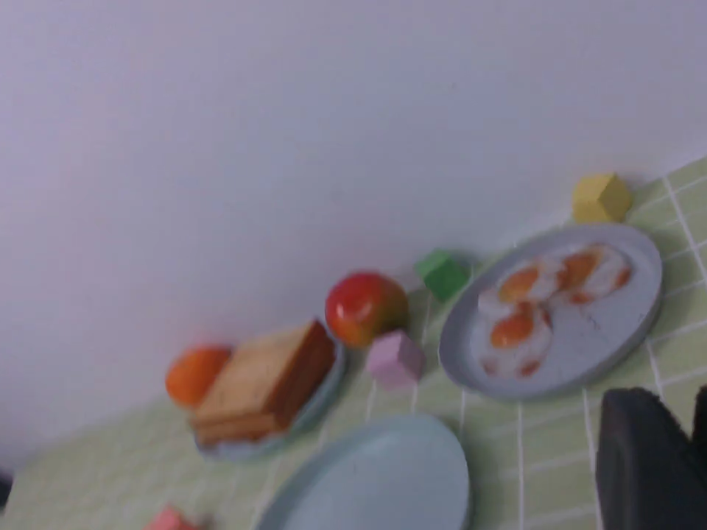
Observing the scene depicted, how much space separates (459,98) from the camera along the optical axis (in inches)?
21.96

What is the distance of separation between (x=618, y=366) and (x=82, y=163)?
518 mm

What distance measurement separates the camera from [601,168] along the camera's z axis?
57.3 cm

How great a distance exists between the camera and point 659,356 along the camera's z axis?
1.375 feet

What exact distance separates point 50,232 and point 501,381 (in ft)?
1.648

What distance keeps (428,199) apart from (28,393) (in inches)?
24.65

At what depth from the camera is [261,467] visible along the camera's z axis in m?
0.619

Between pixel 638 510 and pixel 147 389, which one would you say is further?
pixel 147 389

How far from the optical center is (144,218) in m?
0.695

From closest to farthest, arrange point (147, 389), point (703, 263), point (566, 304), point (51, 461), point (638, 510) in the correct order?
point (638, 510) < point (703, 263) < point (566, 304) < point (147, 389) < point (51, 461)

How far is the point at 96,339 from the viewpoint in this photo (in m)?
0.828

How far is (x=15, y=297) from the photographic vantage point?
0.801 m

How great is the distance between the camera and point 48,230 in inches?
28.55

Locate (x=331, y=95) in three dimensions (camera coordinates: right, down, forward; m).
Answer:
(-0.019, -0.145, 0.576)

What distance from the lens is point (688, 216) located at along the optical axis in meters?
0.497

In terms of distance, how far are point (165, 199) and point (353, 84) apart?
23.2cm

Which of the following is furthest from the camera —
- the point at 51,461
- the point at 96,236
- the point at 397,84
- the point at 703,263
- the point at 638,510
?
the point at 51,461

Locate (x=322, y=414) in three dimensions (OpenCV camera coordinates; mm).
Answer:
(-28, 140, 622)

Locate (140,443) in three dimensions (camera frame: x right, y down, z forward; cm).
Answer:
(-25.7, 21.7, 83.0)

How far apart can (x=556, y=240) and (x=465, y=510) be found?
254 mm

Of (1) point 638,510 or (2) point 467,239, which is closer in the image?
(1) point 638,510

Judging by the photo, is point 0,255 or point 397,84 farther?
point 0,255

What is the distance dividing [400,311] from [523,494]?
0.236 m
